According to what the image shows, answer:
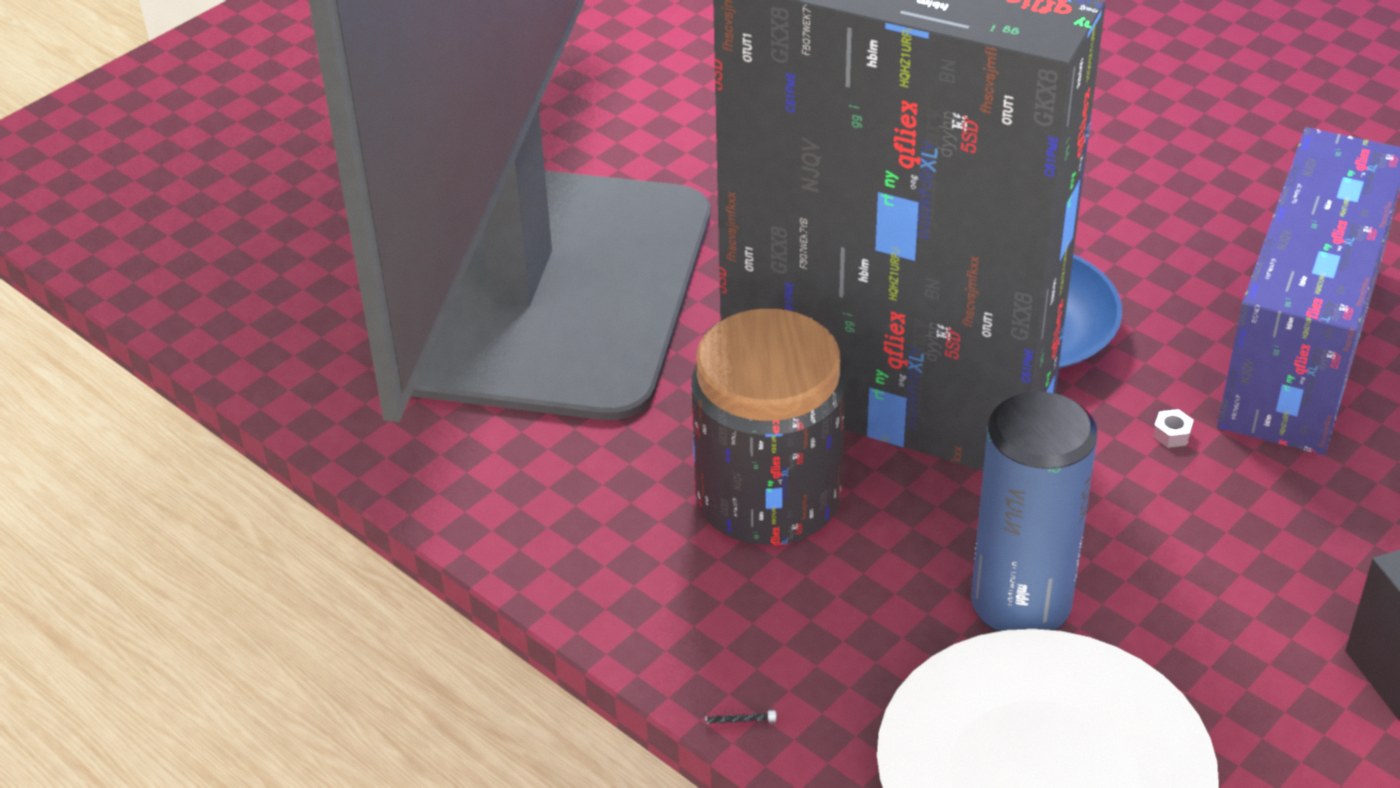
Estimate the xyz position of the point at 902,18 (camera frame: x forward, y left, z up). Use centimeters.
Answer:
(100.0, -9.8, 18.2)

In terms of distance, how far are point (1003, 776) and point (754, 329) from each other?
266 millimetres

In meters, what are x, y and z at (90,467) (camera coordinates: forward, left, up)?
(2.358, 0.697, -0.084)

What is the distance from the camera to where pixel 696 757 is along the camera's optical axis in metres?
1.03

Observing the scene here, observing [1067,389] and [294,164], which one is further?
[294,164]

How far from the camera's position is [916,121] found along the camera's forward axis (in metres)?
1.03

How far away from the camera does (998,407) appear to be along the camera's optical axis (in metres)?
1.02

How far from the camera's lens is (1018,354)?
1099 millimetres

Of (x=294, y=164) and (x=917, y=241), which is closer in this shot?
(x=917, y=241)

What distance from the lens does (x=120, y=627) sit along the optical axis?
85.88 inches

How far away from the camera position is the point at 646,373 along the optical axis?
4.004 feet

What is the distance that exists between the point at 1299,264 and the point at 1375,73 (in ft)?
1.19

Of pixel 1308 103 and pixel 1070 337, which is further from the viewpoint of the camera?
pixel 1308 103

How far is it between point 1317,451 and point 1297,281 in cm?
10.3

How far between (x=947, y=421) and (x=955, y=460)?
1.14 inches

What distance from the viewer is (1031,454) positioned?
0.99 metres

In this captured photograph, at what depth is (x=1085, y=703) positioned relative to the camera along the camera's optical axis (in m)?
1.04
